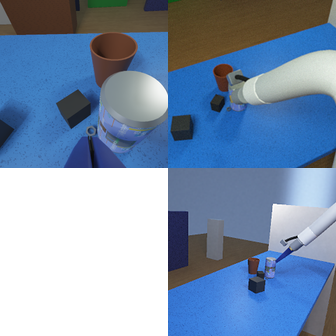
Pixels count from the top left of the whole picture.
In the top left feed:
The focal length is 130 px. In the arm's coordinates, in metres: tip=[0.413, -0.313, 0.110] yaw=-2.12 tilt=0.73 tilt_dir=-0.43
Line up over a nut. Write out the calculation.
Nut: at (92, 128)
Spot straight below the gripper: (91, 163)
Offset right in the image ~ 0.004 m
Offset up in the image ~ 0.051 m
Image right, in the arm's axes = (cos(yaw), sin(yaw)) = (cos(-2.12), sin(-2.12)) = (-0.522, -0.853)
Image up, in the arm's axes = (-sin(yaw), cos(yaw)) = (0.853, -0.522)
Move = offset right * image right + offset up * image up = 0.004 * (-0.522, -0.853) + 0.051 * (0.853, -0.522) = (0.041, -0.030) m
Goal = tip + move = (0.413, -0.313) + (0.041, -0.030) = (0.454, -0.343) m
Length of the move = sqrt(0.041**2 + (-0.030)**2) = 0.051 m
Lined up before the move (within 0.02 m)? 0.051 >= 0.02, so no
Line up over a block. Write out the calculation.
Block: at (74, 108)
Spot straight below the gripper: (91, 163)
Offset right in the image ~ -0.023 m
Offset up in the image ~ 0.069 m
Image right, in the arm's axes = (cos(yaw), sin(yaw)) = (cos(-2.12), sin(-2.12)) = (-0.522, -0.853)
Image up, in the arm's axes = (-sin(yaw), cos(yaw)) = (0.853, -0.522)
Move = offset right * image right + offset up * image up = -0.023 * (-0.522, -0.853) + 0.069 * (0.853, -0.522) = (0.071, -0.016) m
Goal = tip + move = (0.413, -0.313) + (0.071, -0.016) = (0.484, -0.329) m
Length of the move = sqrt(0.071**2 + (-0.016)**2) = 0.073 m
Lined up before the move (within 0.02 m)? 0.073 >= 0.02, so no
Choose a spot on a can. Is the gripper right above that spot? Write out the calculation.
Can: at (130, 109)
Spot straight below the gripper: (91, 163)
Offset right in the image ~ 0.037 m
Offset up in the image ~ 0.029 m
Image right, in the arm's axes = (cos(yaw), sin(yaw)) = (cos(-2.12), sin(-2.12)) = (-0.522, -0.853)
Image up, in the arm's axes = (-sin(yaw), cos(yaw)) = (0.853, -0.522)
Move = offset right * image right + offset up * image up = 0.037 * (-0.522, -0.853) + 0.029 * (0.853, -0.522) = (0.005, -0.047) m
Goal = tip + move = (0.413, -0.313) + (0.005, -0.047) = (0.418, -0.360) m
Length of the move = sqrt(0.005**2 + (-0.047)**2) = 0.047 m
Lined up (within 0.02 m)? 0.047 >= 0.02, so no
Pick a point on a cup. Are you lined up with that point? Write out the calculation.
Cup: at (113, 51)
Spot straight below the gripper: (91, 163)
Offset right in the image ~ 0.051 m
Offset up in the image ~ 0.193 m
Image right, in the arm's axes = (cos(yaw), sin(yaw)) = (cos(-2.12), sin(-2.12)) = (-0.522, -0.853)
Image up, in the arm's axes = (-sin(yaw), cos(yaw)) = (0.853, -0.522)
Move = offset right * image right + offset up * image up = 0.051 * (-0.522, -0.853) + 0.193 * (0.853, -0.522) = (0.138, -0.144) m
Goal = tip + move = (0.413, -0.313) + (0.138, -0.144) = (0.551, -0.457) m
Length of the move = sqrt(0.138**2 + (-0.144)**2) = 0.199 m
Lined up (within 0.02 m)? 0.199 >= 0.02, so no
